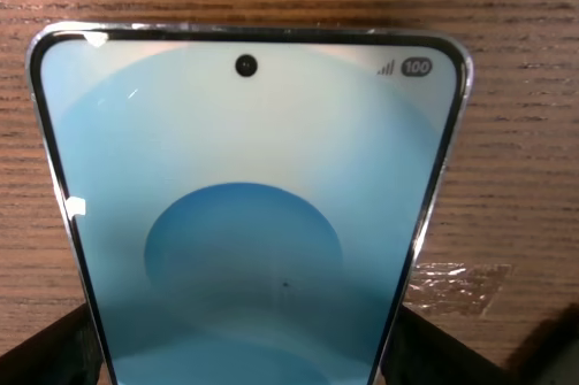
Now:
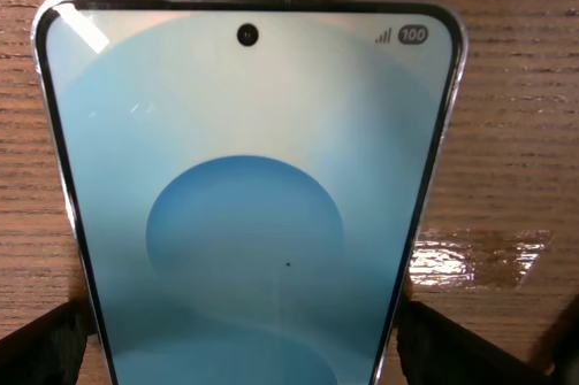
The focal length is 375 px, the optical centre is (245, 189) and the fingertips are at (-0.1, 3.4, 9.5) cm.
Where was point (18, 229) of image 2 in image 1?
out of view
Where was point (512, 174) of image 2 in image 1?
[472, 213]
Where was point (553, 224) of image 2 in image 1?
[514, 259]
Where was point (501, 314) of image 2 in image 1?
[466, 338]
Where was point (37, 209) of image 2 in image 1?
[13, 245]
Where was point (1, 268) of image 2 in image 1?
out of view
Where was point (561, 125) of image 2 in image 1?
[519, 169]
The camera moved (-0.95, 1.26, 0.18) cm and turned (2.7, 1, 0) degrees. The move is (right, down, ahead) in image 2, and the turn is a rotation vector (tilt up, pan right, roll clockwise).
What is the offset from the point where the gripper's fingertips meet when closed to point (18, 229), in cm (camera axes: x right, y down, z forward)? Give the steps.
In image 1: out of view, so can't triangulate
Depth ≈ 8.6 cm
Right of the camera = (x - centre x) * depth / focal length = (18 - 245) * 8.6 / 375 = -5.2 cm
Down from the camera = (y - centre y) * depth / focal length = (229 - 189) * 8.6 / 375 = 0.9 cm
From the fingertips = (right, down, depth) - fingertips = (-5.2, 0.9, 8.6) - (-0.1, 3.4, 9.5) = (-5.1, -2.5, -0.9) cm
Between the fingers? no
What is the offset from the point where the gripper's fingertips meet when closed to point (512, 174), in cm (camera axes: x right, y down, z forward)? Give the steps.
In image 1: (472, 213)
Lens distortion: small
With the camera's turn undone = (472, 213) rotated by (-2.7, -1, 0) degrees = (464, 230)
Parallax in y = 230 - 174 = 56 px
Pixels from centre = 230 - 189 = 41 px
Depth = (focal length * move down - pixels from centre * move ahead) / parallax = (375 * 1.26 - 41 * 0.18) / 56 = (472.5 - 7.38) / 56 = 465.12 / 56 = 8.3 cm
Right of the camera = (x - centre x) * depth / focal length = (512 - 245) * 8.3 / 375 = 5.9 cm
Down from the camera = (y - centre y) * depth / focal length = (174 - 189) * 8.3 / 375 = -0.3 cm
From the fingertips = (right, down, depth) - fingertips = (5.9, -0.3, 8.3) - (-0.1, 3.4, 9.5) = (6.0, -3.7, -1.2) cm
Between the fingers? no
